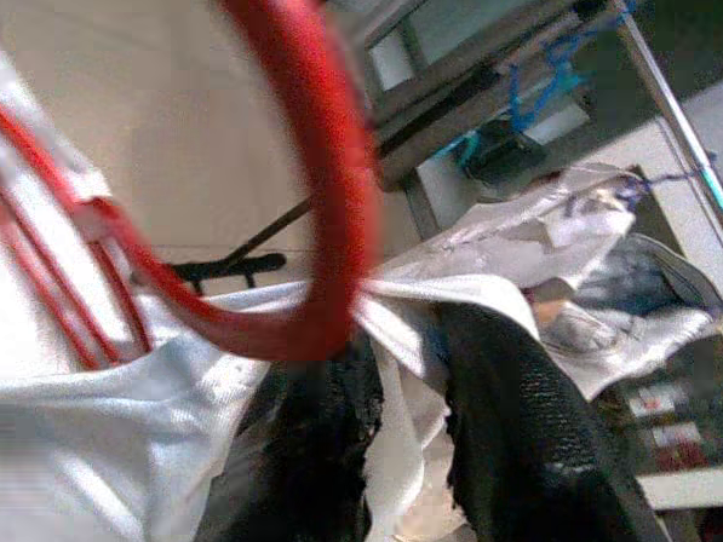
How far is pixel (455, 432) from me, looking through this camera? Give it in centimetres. Approximately 7.3 cm.
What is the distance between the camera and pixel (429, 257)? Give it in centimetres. Looks like 74.2 cm.
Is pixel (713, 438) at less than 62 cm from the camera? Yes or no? no
